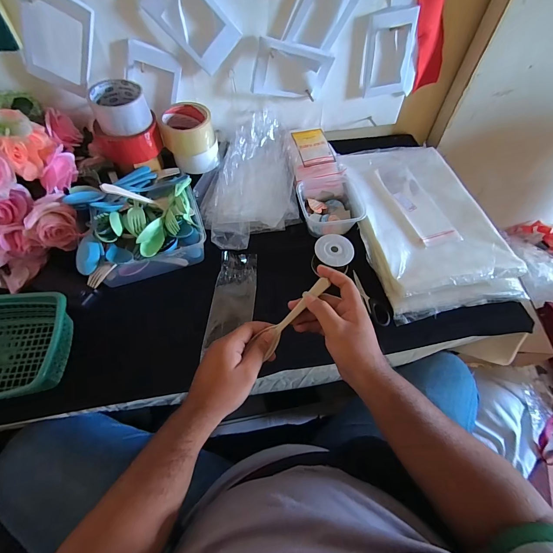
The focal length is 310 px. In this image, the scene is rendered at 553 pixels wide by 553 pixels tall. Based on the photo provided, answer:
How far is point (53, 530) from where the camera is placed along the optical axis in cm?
39.8

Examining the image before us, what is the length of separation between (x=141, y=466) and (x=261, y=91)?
2.070 feet

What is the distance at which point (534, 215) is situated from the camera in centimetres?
156.3

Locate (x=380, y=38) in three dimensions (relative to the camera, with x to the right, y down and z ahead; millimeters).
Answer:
(198, -452, 588)

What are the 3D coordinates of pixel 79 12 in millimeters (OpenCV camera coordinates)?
(-290, -389, 457)

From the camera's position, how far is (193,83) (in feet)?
1.960

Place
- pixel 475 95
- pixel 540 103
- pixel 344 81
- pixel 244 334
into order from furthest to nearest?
pixel 475 95
pixel 540 103
pixel 344 81
pixel 244 334

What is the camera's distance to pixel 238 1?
511mm

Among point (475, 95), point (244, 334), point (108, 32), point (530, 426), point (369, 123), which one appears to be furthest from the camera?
point (475, 95)

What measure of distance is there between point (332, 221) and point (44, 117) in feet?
1.742

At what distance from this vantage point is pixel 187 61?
1.829 ft

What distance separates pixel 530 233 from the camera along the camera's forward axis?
1210mm

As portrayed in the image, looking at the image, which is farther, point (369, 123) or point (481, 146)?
point (481, 146)

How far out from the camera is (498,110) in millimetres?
1335

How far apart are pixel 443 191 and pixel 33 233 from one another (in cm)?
75.7

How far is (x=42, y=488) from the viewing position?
16.45 inches

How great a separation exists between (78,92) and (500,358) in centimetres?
96.4

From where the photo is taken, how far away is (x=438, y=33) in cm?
61.2

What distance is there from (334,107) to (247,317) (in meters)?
0.507

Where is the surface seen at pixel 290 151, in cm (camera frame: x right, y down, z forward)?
(2.9, -25.9, 64.5)

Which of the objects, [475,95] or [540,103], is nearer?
[540,103]

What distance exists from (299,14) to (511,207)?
1.581 meters
